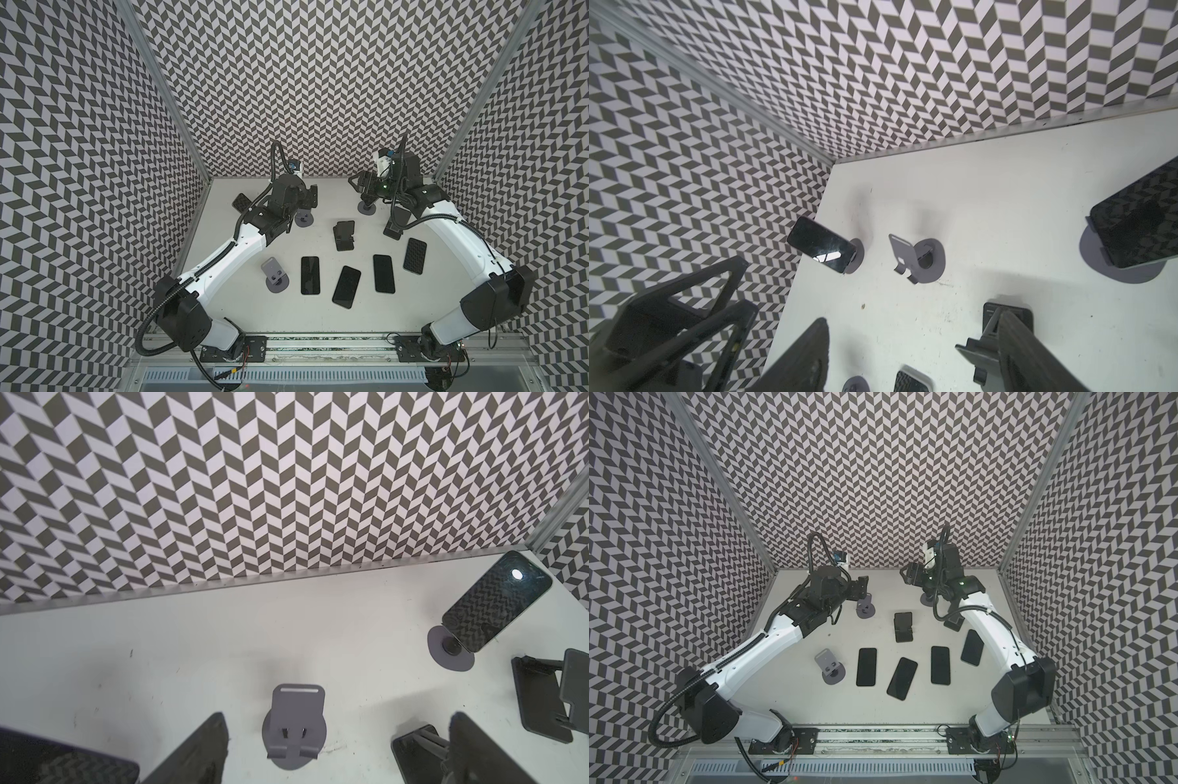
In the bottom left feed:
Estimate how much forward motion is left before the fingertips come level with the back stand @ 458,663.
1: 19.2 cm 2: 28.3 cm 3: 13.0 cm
2
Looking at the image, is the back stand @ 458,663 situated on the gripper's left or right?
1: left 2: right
2
